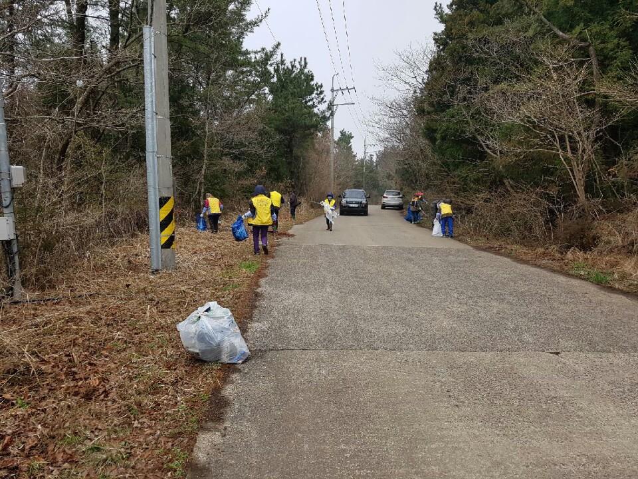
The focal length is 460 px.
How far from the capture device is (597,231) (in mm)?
11312

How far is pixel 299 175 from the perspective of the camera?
3684cm

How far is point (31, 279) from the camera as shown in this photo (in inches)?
279

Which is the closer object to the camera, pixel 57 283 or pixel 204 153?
pixel 57 283

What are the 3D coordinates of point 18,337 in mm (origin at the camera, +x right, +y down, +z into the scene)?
(-3124, 1021, 4816)

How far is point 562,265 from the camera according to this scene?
1031 cm

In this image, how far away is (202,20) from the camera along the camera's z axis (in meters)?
15.8

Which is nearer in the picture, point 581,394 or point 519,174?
point 581,394

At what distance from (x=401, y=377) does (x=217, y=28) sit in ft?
61.9

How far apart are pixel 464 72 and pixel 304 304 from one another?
53.0 ft

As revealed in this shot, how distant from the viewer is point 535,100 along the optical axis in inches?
526

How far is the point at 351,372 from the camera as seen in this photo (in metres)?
4.46

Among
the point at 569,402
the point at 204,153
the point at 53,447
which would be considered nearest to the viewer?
the point at 53,447

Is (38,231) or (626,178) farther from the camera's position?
(626,178)

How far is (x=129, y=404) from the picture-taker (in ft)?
12.1

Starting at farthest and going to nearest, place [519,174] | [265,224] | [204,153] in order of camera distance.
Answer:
[204,153] > [519,174] > [265,224]

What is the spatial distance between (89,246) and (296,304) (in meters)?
4.49

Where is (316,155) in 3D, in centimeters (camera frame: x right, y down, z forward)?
(-27, -752, 4138)

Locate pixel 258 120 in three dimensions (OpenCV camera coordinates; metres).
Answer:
(-3.21, -6.37, 24.72)

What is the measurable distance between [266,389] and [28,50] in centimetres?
835

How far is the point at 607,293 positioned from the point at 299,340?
220 inches

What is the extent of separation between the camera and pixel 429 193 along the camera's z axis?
80.6 feet

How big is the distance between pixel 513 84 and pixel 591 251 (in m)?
7.03
